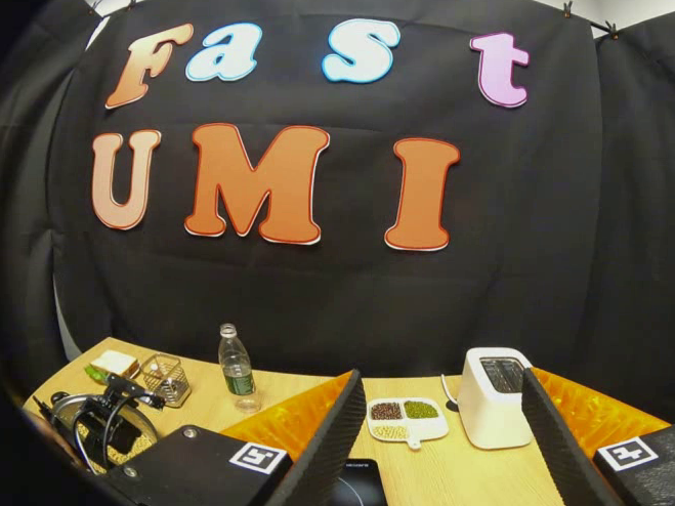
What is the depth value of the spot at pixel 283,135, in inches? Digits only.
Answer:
28
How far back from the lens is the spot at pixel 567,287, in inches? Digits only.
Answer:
30
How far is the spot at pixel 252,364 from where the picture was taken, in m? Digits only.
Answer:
0.80
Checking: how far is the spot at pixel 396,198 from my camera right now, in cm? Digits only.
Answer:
73
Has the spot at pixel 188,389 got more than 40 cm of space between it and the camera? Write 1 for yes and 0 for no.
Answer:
1
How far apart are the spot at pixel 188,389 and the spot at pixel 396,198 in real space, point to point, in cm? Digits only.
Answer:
72
